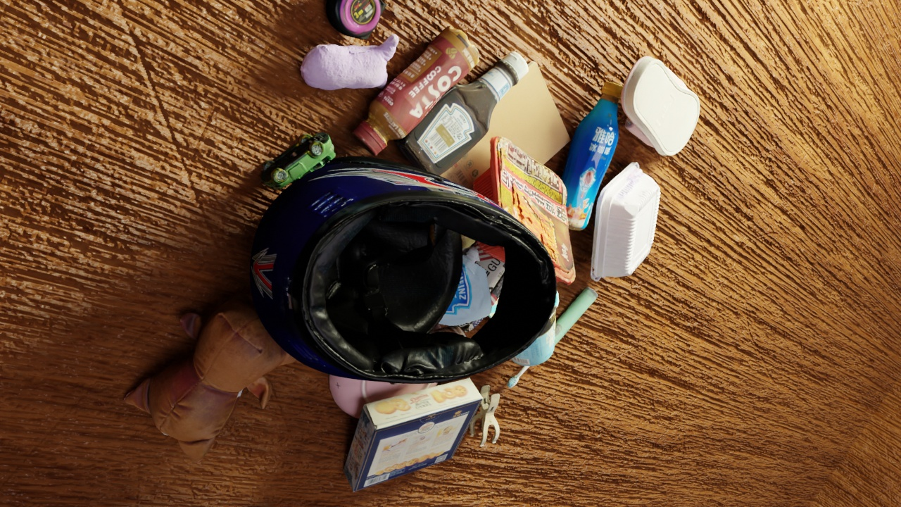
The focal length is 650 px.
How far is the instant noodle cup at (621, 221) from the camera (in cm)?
103.5
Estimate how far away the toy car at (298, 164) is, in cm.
74.1
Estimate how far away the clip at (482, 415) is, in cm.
111.7
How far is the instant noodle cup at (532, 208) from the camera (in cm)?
88.1
